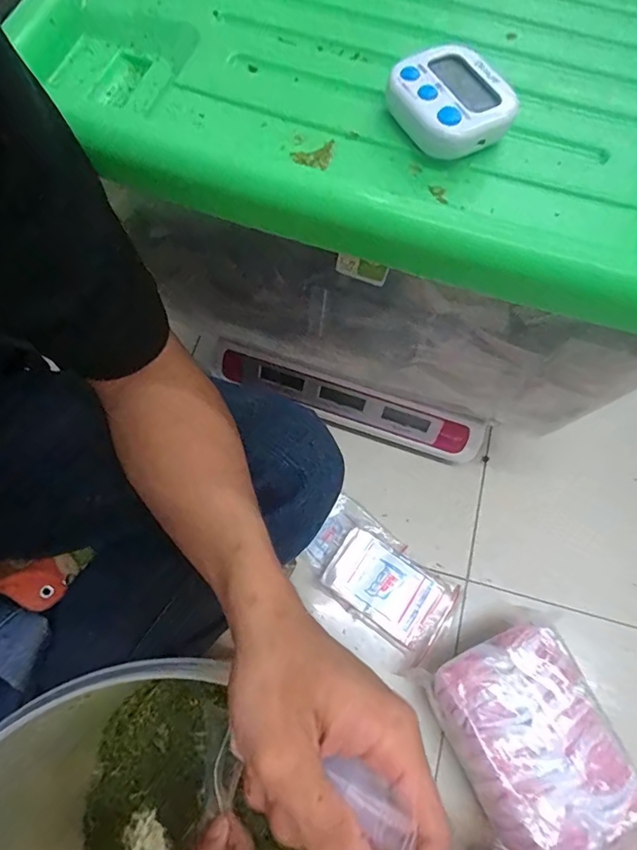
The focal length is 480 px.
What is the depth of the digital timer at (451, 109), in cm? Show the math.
Edge pixels: (405, 57), (492, 144)
Actual size ≈ 7.0 cm
Size in the image = √((492 - 405)² + (144 - 57)²) = 123 px
Depth = focal length × actual size / size in the image = 480 × 7.0 / 123 = 27.3 cm
